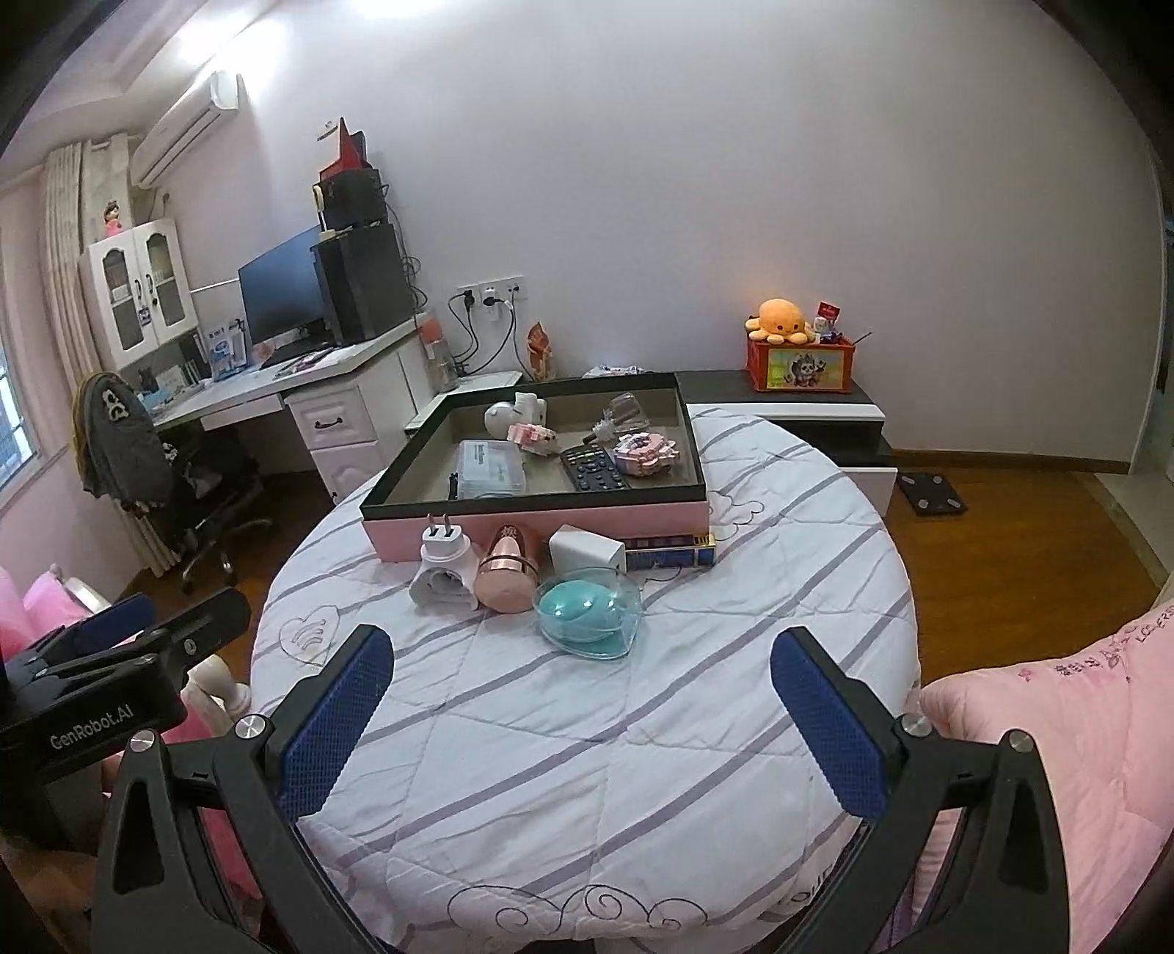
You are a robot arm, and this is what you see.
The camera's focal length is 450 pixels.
Pushing the black remote control to the low cabinet located at column 792, row 401 moves it, in depth from the camera, farther
Moving the white cube charger over to the orange plush octopus requires a horizontal shift in the frame to the right.
Left/right direction to push the red box located at column 799, row 367 to the rose-gold cylinder: left.
The answer for where the orange plush octopus is vertically in the image relative to the black remote control is up.
For the orange plush octopus to get to the small pink-and-white block toy, it must be dragged across the image to the left.
Vertical direction of the red box located at column 799, row 367 from the white cube charger in the frame: up
